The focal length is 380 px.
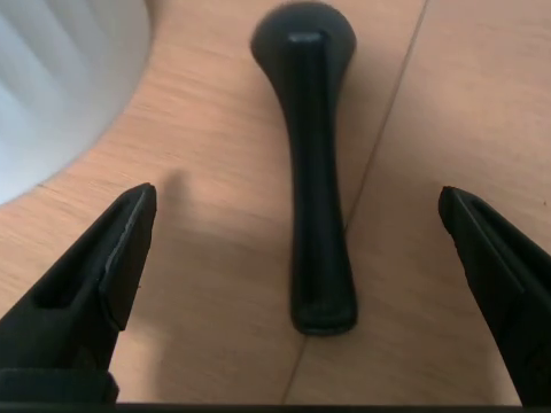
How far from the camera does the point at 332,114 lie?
0.133 meters

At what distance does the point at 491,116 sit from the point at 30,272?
180 mm

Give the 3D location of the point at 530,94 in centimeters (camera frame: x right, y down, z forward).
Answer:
(10.5, -4.6, 15.3)

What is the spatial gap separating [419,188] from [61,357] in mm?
118

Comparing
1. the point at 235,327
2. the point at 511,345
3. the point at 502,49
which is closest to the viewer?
the point at 511,345

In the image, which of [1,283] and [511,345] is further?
[1,283]

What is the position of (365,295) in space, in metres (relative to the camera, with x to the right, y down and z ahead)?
(0.029, 0.028, 0.120)

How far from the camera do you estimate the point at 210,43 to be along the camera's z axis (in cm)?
16.2

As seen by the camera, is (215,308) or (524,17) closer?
(215,308)

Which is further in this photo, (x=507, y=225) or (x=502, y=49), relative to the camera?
(x=502, y=49)

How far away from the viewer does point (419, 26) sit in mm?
172

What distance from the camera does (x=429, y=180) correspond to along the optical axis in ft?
0.449

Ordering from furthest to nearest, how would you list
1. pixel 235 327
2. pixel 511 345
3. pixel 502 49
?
pixel 502 49 → pixel 235 327 → pixel 511 345

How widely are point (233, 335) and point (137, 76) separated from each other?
111mm

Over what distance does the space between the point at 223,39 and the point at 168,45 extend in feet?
0.079

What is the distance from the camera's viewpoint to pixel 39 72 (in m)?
0.120

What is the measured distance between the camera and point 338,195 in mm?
127

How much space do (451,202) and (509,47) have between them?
97mm

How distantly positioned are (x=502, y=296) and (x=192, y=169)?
0.104 meters

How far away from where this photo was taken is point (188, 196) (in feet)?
0.441

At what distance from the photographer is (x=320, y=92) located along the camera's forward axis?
131 mm

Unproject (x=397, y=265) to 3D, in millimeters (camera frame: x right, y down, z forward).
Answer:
(40, 19, 123)

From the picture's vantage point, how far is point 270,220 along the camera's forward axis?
13.0 cm
